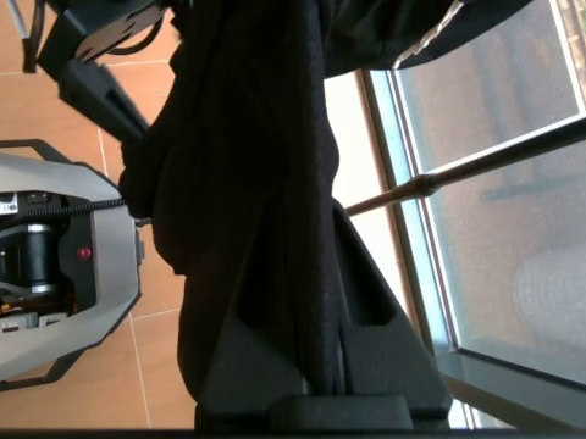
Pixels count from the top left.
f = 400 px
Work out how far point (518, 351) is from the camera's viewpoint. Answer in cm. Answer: I'd estimate 118.0 centimetres.
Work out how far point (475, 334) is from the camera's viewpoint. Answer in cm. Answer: I'd estimate 135.0 centimetres.
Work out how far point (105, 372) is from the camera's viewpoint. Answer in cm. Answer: I'd estimate 113.1 centimetres.
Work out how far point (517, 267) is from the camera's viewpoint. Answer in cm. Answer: I'd estimate 119.1 centimetres.
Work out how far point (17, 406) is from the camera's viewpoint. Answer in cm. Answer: I'd estimate 105.6 centimetres.
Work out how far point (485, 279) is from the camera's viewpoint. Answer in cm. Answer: I'd estimate 130.4 centimetres.
